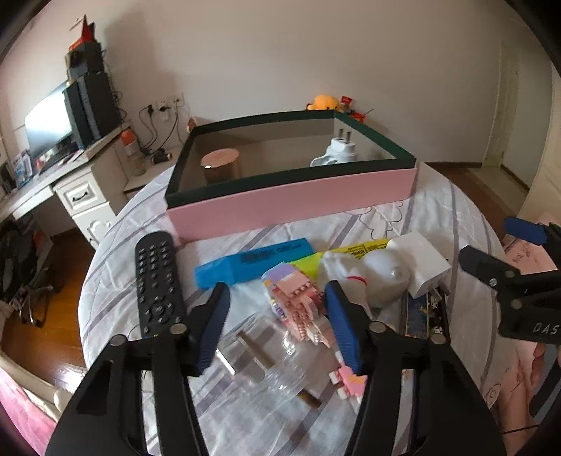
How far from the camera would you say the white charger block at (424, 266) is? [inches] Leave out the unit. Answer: 5.1
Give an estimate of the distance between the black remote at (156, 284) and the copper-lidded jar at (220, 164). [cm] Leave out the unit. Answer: 13.6
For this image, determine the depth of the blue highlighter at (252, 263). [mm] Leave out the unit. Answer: 172
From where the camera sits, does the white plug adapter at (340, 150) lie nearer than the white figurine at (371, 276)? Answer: no
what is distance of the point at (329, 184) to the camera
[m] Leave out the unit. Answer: 0.202
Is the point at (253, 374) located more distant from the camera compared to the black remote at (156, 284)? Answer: no
